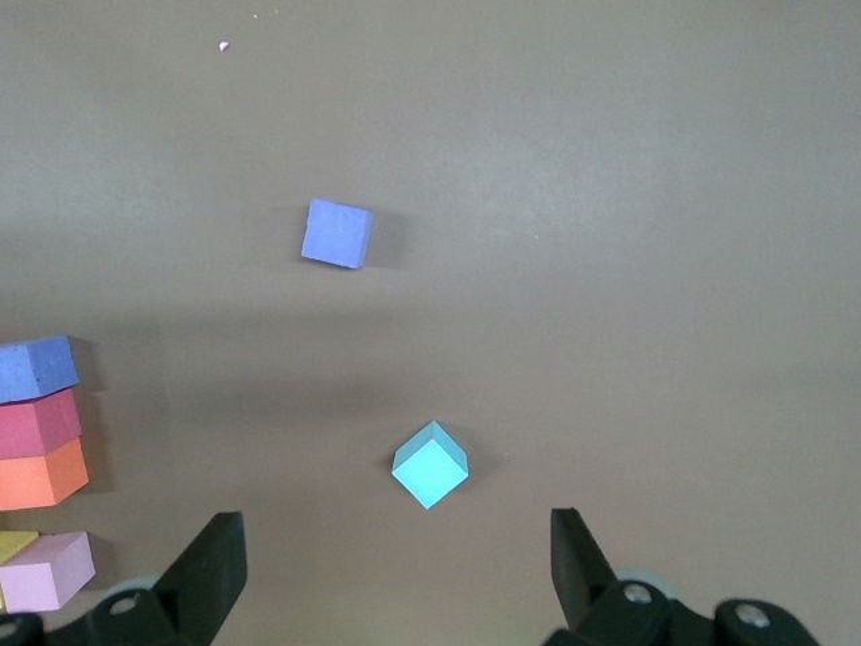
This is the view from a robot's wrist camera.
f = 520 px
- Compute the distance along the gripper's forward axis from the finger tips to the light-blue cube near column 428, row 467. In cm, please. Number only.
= 38.9
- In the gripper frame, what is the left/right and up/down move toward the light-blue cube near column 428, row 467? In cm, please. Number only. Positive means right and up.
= [0.9, -14.1]
